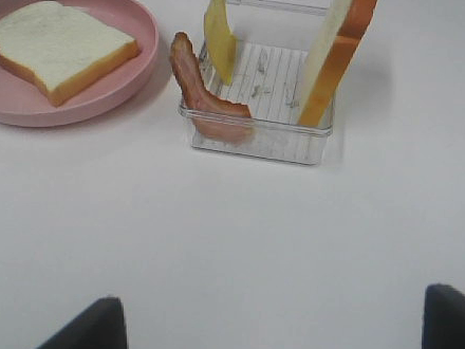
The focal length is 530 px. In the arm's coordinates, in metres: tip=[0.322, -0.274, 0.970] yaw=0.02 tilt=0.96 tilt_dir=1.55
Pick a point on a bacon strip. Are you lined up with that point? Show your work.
Bacon strip: pixel (198, 97)
Going straight down, the gripper lands: below the image
Gap right in the image ≈ -0.039 m
Gap up in the image ≈ 0.279 m
Image right, in the arm's axes = (cos(yaw), sin(yaw)) = (cos(0.02), sin(0.02)) = (1.000, 0.020)
Image up, in the arm's axes = (-sin(yaw), cos(yaw)) = (-0.020, 1.000)
Move = gap right × image right + gap up × image up = -0.039 × (1.000, 0.020) + 0.279 × (-0.020, 1.000) = (-0.045, 0.278) m
Target = tip + move = (0.322, -0.274) + (-0.045, 0.278) = (0.277, 0.004) m
Length of the move = √((-0.045)² + 0.278²) = 0.282 m
Lined up (within 0.02 m)? 0.282 ≥ 0.02, so no
